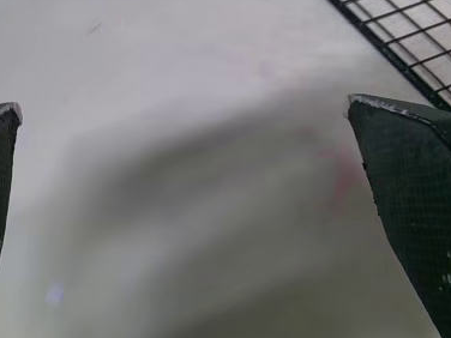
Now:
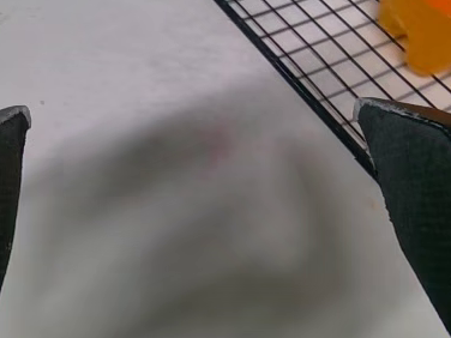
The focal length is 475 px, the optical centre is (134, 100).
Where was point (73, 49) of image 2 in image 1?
[173, 58]
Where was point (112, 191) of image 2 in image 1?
[223, 218]
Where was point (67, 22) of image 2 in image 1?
[165, 27]
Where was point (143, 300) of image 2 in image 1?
out of view
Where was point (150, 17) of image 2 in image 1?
[256, 21]
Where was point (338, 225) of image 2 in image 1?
out of view
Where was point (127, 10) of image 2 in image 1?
[230, 13]
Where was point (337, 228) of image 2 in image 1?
out of view
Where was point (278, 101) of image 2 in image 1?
hidden
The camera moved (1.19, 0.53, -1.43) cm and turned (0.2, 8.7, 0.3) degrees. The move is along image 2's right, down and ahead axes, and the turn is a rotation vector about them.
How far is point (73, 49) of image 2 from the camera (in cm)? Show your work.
Match in image 1: (173, 58)
Lens distortion: small
Corrected for the turn = (173, 58) rotated by (-0.2, -8.7, -0.3) degrees = (101, 60)
Parallax in x = 101 − 73 = 28 px
Pixels from centre = 101 − 134 = -33 px
Depth = (focal length × move right − pixels from centre × move ahead) ÷ parallax = (475 × 1.19 − (-33) × (-1.43)) ÷ 28 = (565.25 − 47.19) ÷ 28 = 518.06 ÷ 28 = 18.5 cm
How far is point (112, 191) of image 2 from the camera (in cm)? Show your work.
Match in image 1: (223, 218)
Lens distortion: small
Corrected for the turn = (223, 218) rotated by (-0.2, -8.7, -0.3) degrees = (151, 218)
Parallax in x = 151 − 112 = 39 px
Pixels from centre = 151 − 134 = 17 px
Depth = (focal length × move right − pixels from centre × move ahead) ÷ parallax = (475 × 1.19 − 17 × (-1.43)) ÷ 39 = (565.25 − (-24.31)) ÷ 39 = 589.56 ÷ 39 = 15.1 cm
